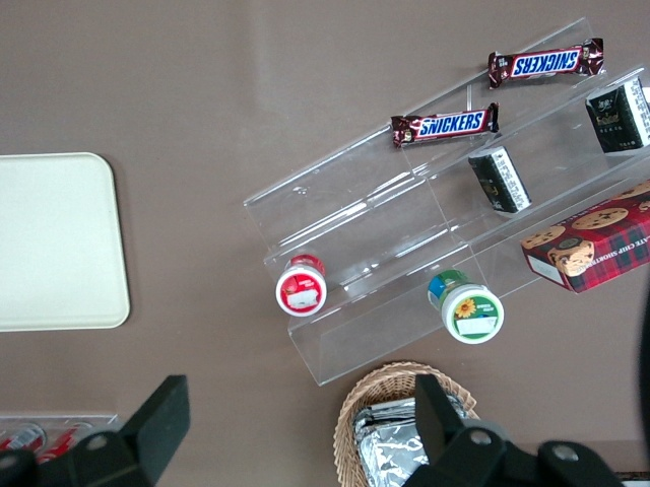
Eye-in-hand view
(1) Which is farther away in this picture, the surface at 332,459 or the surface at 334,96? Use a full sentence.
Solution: Ranking the surface at 332,459 and the surface at 334,96 by depth, the farther comes out as the surface at 332,459.
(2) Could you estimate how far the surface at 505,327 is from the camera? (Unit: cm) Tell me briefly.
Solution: The depth of the surface at 505,327 is 60.8 cm.
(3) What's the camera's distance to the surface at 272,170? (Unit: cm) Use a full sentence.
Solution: In camera coordinates, the surface at 272,170 has a depth of 57.0 cm.
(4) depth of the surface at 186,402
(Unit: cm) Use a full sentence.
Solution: From the lens, the surface at 186,402 is about 13.9 cm away.
